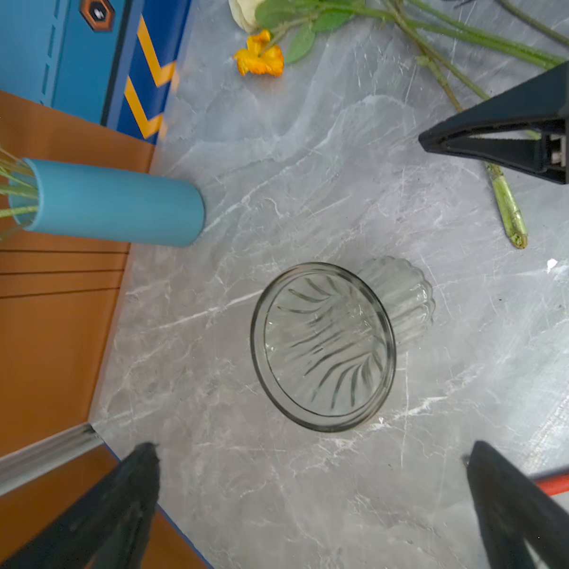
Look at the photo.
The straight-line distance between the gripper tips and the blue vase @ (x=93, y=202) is 39.4 cm.
